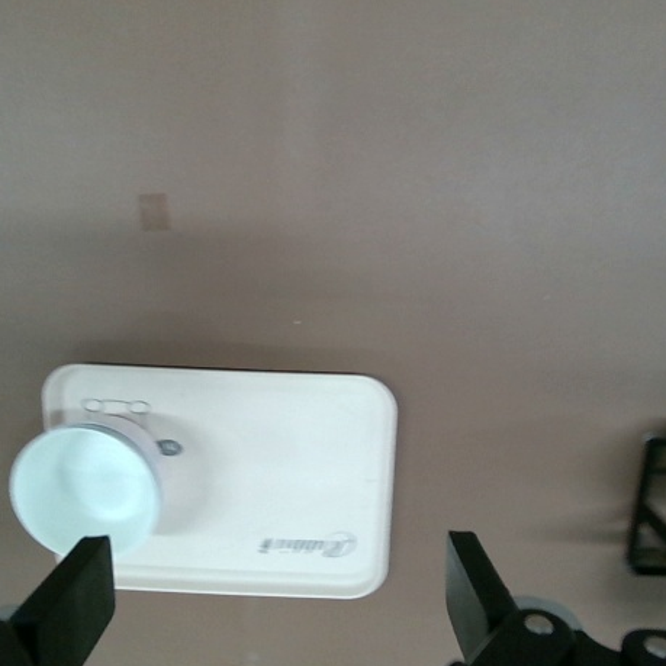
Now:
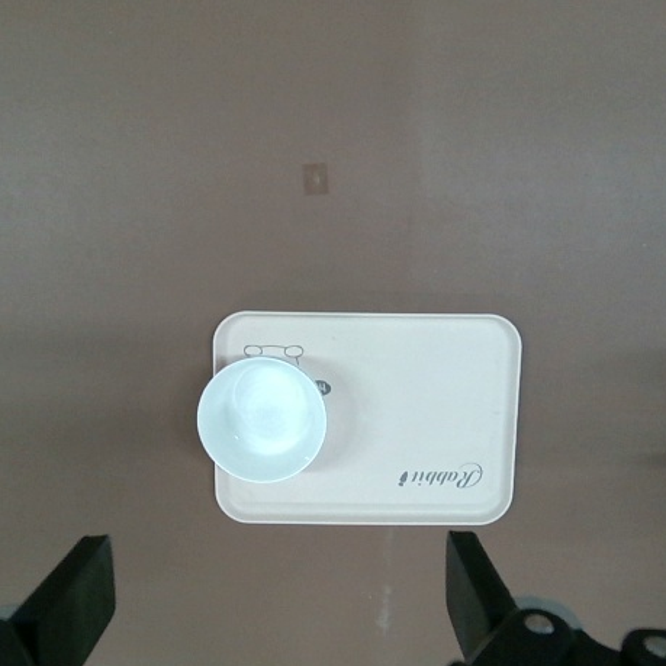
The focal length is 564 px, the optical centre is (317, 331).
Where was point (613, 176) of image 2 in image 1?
[513, 214]
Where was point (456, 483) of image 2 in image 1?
[326, 553]
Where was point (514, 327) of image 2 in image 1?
[389, 389]
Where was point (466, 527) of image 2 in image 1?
[335, 601]
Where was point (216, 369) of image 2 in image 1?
[48, 426]
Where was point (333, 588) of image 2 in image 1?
[192, 654]
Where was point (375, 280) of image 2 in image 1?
[228, 330]
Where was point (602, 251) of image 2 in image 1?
[498, 303]
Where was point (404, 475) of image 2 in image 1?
[266, 542]
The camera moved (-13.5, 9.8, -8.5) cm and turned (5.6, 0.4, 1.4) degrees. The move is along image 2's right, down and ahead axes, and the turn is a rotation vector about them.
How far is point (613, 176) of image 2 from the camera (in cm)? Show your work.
Match in image 1: (513, 214)
Lens distortion: small
With the camera's turn undone = (513, 214) rotated by (-5.6, -0.4, -1.4) degrees = (503, 266)
Shift in x = 503 − 613 = -110 px
Pixels from centre = 503 − 317 = 186 px
Depth = (focal length × move right − pixels from centre × move ahead) / shift = (564 × (-13.5) − 186 × (-8.5)) / (-110) = (-7614 − (-1581)) / (-110) = -6033 / (-110) = 54.8 cm
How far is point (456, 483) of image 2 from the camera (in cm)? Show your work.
Match in image 1: (326, 553)
Lens distortion: small
With the camera's turn undone = (326, 553) rotated by (-5.6, -0.4, -1.4) degrees = (329, 619)
Shift in y = 619 − 483 = 136 px
Pixels from centre = 619 − 331 = 288 px
Depth = (focal length × move down − pixels from centre × move ahead) / shift = (564 × 9.8 − 288 × (-8.5)) / 136 = (5527.2 − (-2448)) / 136 = 7975.2 / 136 = 58.6 cm
